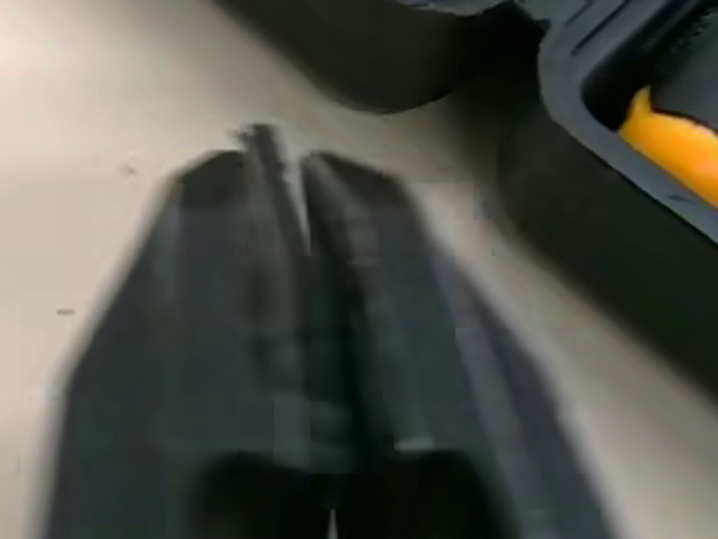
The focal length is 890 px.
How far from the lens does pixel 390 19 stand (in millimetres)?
128

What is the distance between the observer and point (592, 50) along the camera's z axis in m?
0.127

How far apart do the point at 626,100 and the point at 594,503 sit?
8.9 cm

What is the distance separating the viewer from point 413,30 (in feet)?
0.423

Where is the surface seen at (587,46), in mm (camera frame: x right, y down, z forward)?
(32, -31, 128)

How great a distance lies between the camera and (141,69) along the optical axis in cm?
14.1

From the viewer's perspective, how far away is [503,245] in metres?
0.136

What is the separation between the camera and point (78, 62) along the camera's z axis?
13.9 cm

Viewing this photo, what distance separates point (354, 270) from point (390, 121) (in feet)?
0.261

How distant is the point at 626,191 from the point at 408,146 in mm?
37

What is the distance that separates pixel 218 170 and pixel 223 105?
62mm

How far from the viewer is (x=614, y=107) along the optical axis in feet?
0.454

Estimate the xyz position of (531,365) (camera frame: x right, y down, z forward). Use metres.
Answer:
(0.012, 0.007, 0.067)

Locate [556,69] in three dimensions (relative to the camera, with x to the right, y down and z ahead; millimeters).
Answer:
(26, -27, 123)

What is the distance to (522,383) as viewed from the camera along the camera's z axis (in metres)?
0.065

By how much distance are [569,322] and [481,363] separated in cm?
6.9

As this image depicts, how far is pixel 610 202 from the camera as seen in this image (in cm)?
12.0

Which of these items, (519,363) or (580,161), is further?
(580,161)

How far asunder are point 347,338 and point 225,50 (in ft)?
0.303
